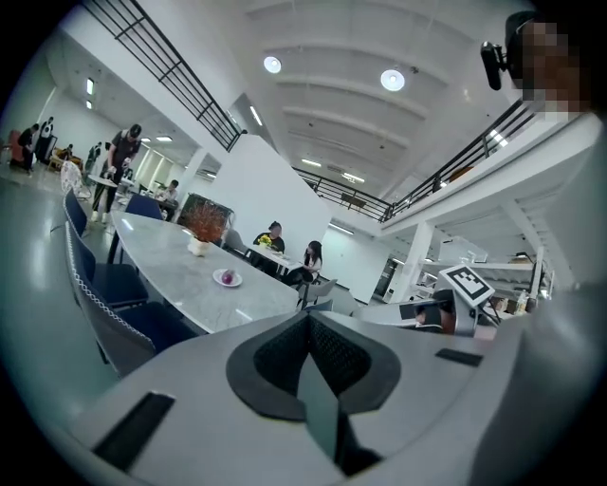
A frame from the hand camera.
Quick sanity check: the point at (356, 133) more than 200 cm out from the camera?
Yes

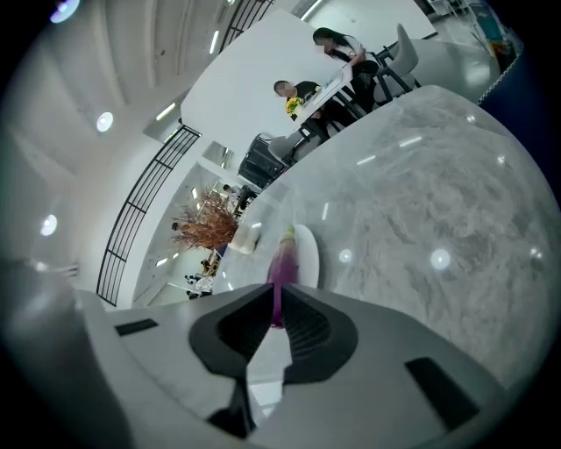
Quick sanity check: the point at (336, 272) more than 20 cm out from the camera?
No

